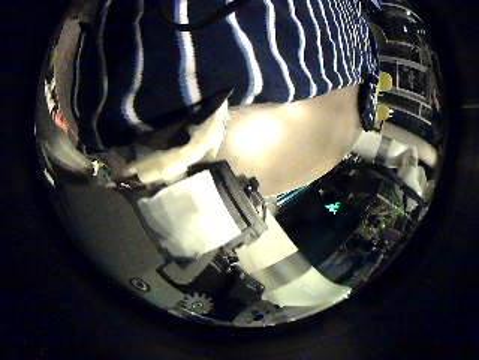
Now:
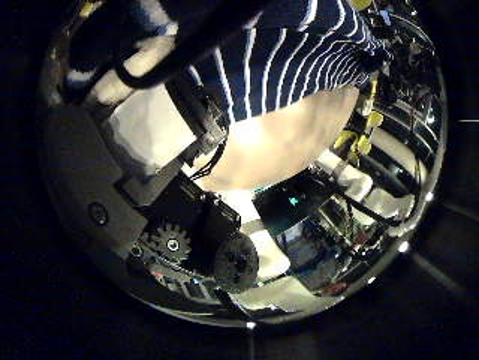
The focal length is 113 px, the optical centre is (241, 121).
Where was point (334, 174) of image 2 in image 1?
[379, 158]
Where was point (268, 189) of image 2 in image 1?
[297, 197]
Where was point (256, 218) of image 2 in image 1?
[291, 252]
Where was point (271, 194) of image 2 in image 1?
[301, 204]
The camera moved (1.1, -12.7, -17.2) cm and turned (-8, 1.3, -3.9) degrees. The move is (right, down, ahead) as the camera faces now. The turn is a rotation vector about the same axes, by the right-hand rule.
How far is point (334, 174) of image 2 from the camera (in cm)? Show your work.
Same point in image 1: (379, 158)
Lens distortion: too large to triangulate
Estimated depth: about 38.2 cm
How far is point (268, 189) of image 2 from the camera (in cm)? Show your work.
Same point in image 1: (297, 197)
Lens distortion: too large to triangulate
Estimated depth: about 45.5 cm
